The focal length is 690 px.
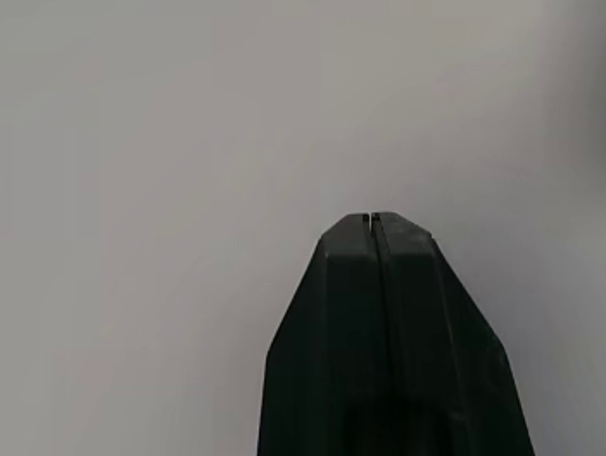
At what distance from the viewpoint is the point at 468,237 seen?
6.44 inches

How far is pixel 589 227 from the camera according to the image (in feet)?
0.502

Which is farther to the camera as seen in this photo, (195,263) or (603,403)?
(195,263)

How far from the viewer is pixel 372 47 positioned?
18.7cm

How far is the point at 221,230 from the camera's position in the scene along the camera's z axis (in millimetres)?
192

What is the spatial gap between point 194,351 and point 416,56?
99 mm

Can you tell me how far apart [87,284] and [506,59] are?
13.5cm

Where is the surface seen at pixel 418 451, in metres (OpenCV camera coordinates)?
(0.013, 0.025, 0.075)

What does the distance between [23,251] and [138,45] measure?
0.076 meters

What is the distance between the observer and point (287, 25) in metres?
0.201

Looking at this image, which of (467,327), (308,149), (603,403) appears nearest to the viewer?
(467,327)

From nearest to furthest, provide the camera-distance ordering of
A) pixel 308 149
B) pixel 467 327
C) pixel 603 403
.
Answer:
pixel 467 327, pixel 603 403, pixel 308 149

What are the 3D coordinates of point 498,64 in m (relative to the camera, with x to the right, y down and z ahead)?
(0.050, -0.042, 0.172)

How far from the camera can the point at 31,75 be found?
24.0 cm

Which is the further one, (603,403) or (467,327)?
(603,403)

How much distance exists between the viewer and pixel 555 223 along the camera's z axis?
6.16 inches

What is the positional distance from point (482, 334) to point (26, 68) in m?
0.208

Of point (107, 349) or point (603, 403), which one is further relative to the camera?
point (107, 349)

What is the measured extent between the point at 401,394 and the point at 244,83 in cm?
14.0

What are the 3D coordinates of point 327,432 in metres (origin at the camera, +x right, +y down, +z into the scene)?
(0.003, 0.022, 0.075)

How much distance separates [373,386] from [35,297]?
16.1 centimetres

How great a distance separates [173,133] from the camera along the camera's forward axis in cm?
20.8

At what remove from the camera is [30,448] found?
7.86 inches
